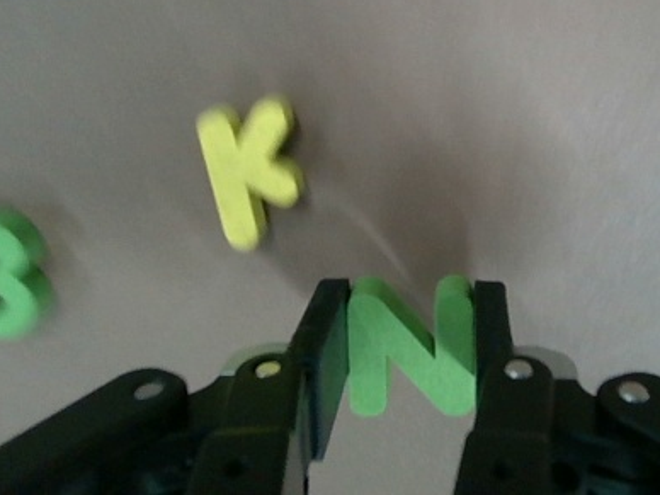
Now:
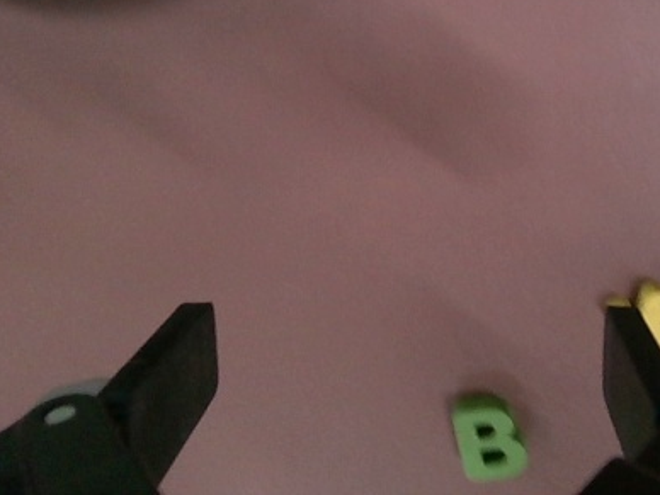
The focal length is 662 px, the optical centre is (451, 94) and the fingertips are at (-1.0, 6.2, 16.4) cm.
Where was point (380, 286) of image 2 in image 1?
out of view
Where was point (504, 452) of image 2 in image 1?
[1, 296]
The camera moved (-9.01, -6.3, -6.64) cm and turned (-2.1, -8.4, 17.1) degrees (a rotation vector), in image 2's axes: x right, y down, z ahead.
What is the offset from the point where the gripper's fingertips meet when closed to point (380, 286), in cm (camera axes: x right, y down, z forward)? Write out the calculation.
Match in image 1: out of view, so can't triangulate
Depth by eye ~ 24.5 cm
Right of the camera = (x - centre x) * depth / focal length = (380 - 451) * 24.5 / 662 = -2.6 cm
Down from the camera = (y - centre y) * depth / focal length = (286 - 94) * 24.5 / 662 = 7.1 cm
From the fingertips = (right, down, depth) - fingertips = (-2.6, 7.1, 24.5) - (-1.0, 6.2, 16.4) = (-1.6, 0.9, 8.1) cm
Between the fingers? no
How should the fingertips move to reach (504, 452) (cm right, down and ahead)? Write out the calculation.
Match in image 1: (1, 296)
Lens distortion: small
Without the rotation = (1, 296) rotated by (2.1, 8.4, -17.1) degrees = (201, 355)
Shift in x = 201 - 504 = -303 px
Pixels from centre = 201 - 451 = -250 px
Depth = (focal length * move right - pixels from centre * move ahead) / shift = (662 * (-9.01) - (-250) * (-6.64)) / (-303) = (-5964.62 - 1660) / (-303) = -7624.62 / (-303) = 25.2 cm
Right of the camera = (x - centre x) * depth / focal length = (504 - 451) * 25.2 / 662 = 2.0 cm
Down from the camera = (y - centre y) * depth / focal length = (452 - 94) * 25.2 / 662 = 13.6 cm
From the fingertips = (right, down, depth) - fingertips = (2.0, 13.6, 25.2) - (-1.0, 6.2, 16.4) = (3.0, 7.4, 8.8) cm
Between the fingers? no
